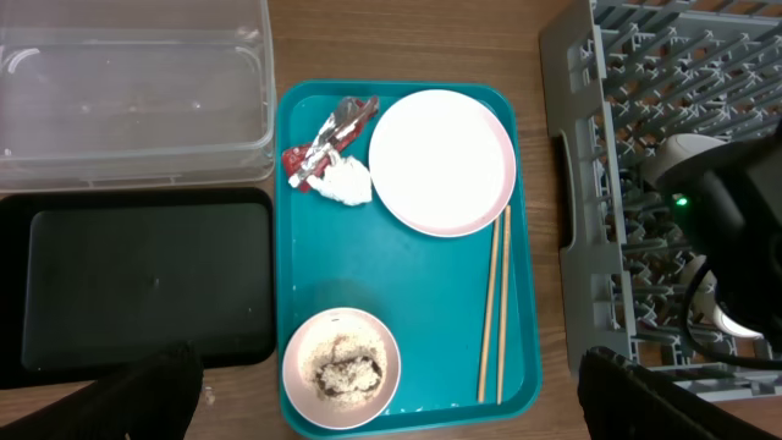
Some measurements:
<question>Suppose two copies of the black tray at (137,269) slid sideways at the same speed in opposite directions. Which way, left or right, is the one that exits the photo last going?
[A] left
[B] right</question>
<answer>[B]</answer>
<question>If the camera wanted to lean toward the black tray at (137,269), which way would it lean, right or left?
[A] right
[B] left</question>
<answer>[B]</answer>
